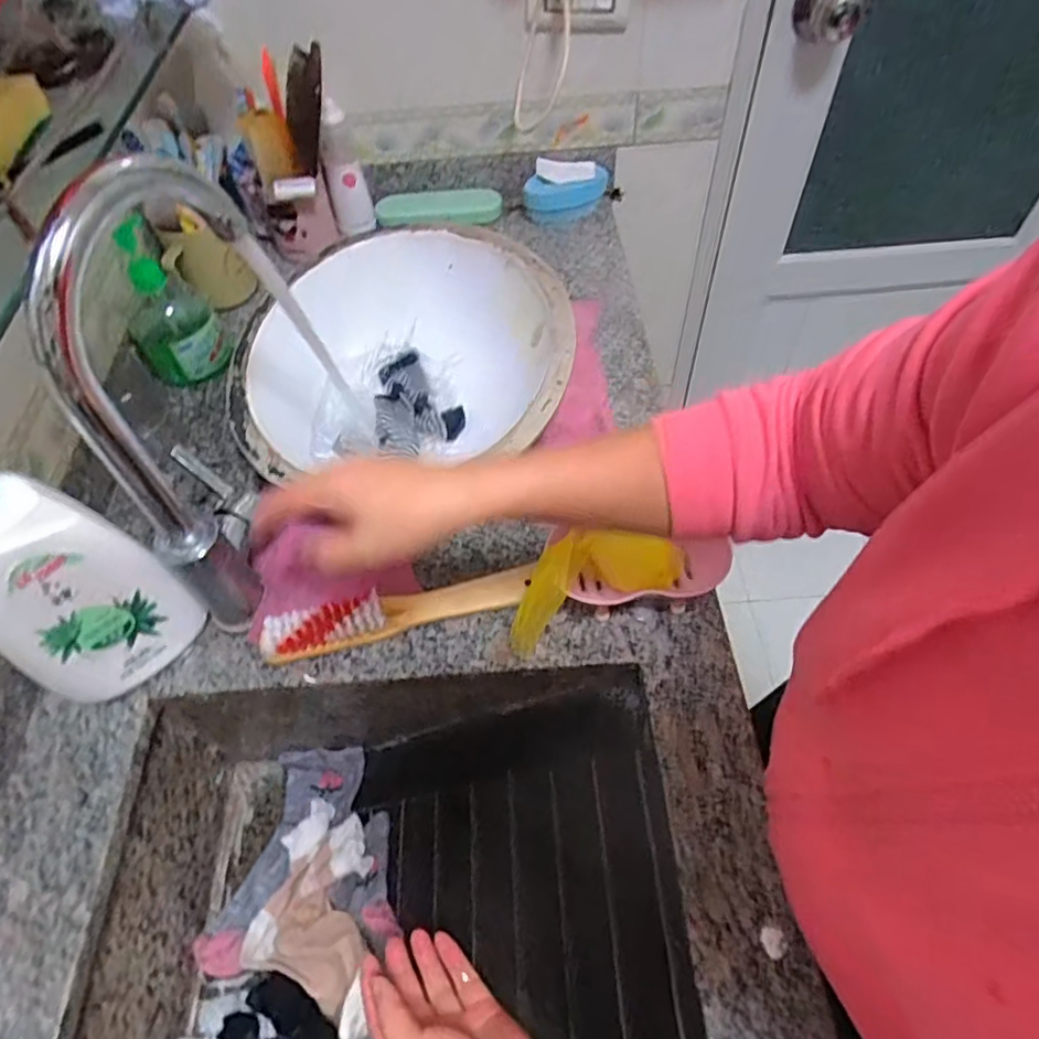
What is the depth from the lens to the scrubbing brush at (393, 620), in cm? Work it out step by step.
Edges: (266, 655), (524, 589)
Real size parallel to the image plane ≈ 22.2 cm
Apparent size = sqrt((524 - 266)^2 + (655 - 589)^2) = 266 px
Focal length ≈ 650 px
Depth = focal length * real size / apparent size = 650 * 22.2 / 266 = 54.2 cm
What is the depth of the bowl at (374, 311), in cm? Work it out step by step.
Edges: (228, 372), (575, 326)
Real size parallel to the image plane ≈ 38.1 cm
Apparent size = sqrt((575 - 228)^2 + (372 - 326)^2) = 350 px
Depth = focal length * real size / apparent size = 650 * 38.1 / 350 = 70.8 cm
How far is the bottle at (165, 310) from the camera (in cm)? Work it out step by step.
Edges: (113, 232), (219, 373)
Real size parallel to the image plane ≈ 18.6 cm
Apparent size = sqrt((219 - 113)^2 + (373 - 232)^2) = 176 px
Depth = focal length * real size / apparent size = 650 * 18.6 / 176 = 68.7 cm
